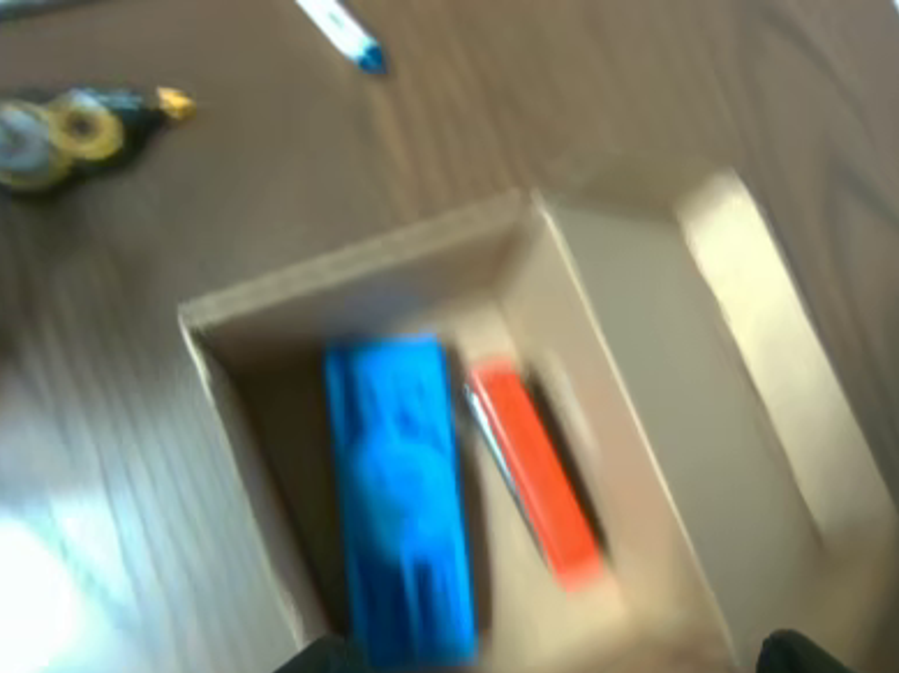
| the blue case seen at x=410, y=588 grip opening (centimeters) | 5.1 |
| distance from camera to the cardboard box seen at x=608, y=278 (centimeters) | 30.6 |
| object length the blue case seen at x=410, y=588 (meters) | 0.148 |
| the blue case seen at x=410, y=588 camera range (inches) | 12.9 |
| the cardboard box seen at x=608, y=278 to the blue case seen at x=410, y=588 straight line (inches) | 6.2 |
